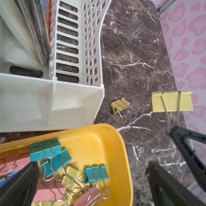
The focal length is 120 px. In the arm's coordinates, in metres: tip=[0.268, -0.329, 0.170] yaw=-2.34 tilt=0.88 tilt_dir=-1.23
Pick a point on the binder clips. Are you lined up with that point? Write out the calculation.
Binder clips: pixel (56, 160)
Where the gripper would land, going straight down: (57, 152)
Offset right in the image ~ 0.000 m
Offset up in the image ~ -0.013 m
Image right, in the arm's axes = (cos(yaw), sin(yaw)) = (cos(-2.34), sin(-2.34)) = (-0.696, -0.718)
Image up, in the arm's axes = (-sin(yaw), cos(yaw)) = (0.718, -0.696)
Move = offset right * image right + offset up * image up = 0.000 * (-0.696, -0.718) + (-0.013) * (0.718, -0.696) = (-0.009, 0.009) m
New position = tip + move = (0.268, -0.329) + (-0.009, 0.009) = (0.259, -0.320) m
Length of the move = sqrt((-0.009)**2 + 0.009**2) = 0.013 m
Lined up (within 0.02 m)? 0.013 < 0.02, so yes
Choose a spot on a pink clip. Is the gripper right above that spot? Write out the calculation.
Pink clip: pixel (10, 163)
Where the gripper would land, going straight down: (57, 152)
Offset right in the image ~ -0.069 m
Offset up in the image ~ -0.010 m
Image right, in the arm's axes = (cos(yaw), sin(yaw)) = (cos(-2.34), sin(-2.34)) = (-0.696, -0.718)
Image up, in the arm's axes = (-sin(yaw), cos(yaw)) = (0.718, -0.696)
Move = offset right * image right + offset up * image up = -0.069 * (-0.696, -0.718) + (-0.010) * (0.718, -0.696) = (0.041, 0.057) m
New position = tip + move = (0.268, -0.329) + (0.041, 0.057) = (0.309, -0.272) m
Length of the move = sqrt(0.041**2 + 0.057**2) = 0.070 m
Lined up (within 0.02 m)? 0.070 >= 0.02, so no
